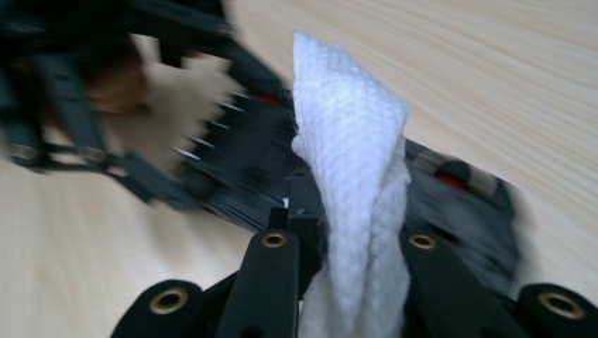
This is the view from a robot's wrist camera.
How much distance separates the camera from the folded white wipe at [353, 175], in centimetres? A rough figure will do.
8 cm

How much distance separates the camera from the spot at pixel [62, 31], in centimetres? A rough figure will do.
12 cm

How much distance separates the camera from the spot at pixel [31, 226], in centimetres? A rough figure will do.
17 cm

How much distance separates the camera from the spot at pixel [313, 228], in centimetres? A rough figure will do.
8 cm

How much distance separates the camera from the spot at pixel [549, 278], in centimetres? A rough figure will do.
12 cm

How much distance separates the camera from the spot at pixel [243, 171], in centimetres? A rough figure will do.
13 cm

